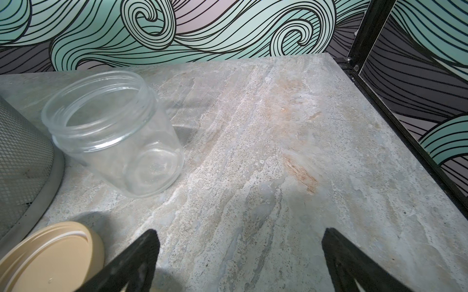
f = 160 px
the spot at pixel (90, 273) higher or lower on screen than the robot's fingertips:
lower
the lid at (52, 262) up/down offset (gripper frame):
6.5 centimeters down
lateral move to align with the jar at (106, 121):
9.7 centimeters to the left
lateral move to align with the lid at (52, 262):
16.6 centimeters to the left
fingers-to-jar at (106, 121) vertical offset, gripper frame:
4.9 centimeters up
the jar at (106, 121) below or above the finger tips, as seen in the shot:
above
